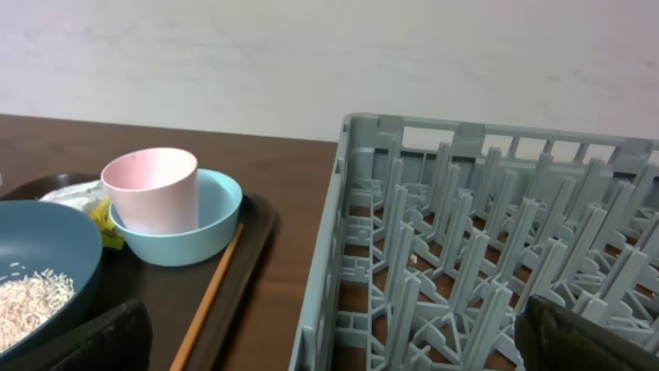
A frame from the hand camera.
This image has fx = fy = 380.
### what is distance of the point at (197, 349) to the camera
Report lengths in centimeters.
27 cm.

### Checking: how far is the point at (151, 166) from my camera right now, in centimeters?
35 cm.

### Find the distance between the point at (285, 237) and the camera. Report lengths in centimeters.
40 cm.

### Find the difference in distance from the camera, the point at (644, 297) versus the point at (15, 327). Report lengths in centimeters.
5 cm.

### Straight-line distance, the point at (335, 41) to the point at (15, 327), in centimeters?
48 cm.

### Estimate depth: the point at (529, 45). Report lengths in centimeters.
52 cm.

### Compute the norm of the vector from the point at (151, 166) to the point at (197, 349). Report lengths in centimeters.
17 cm.

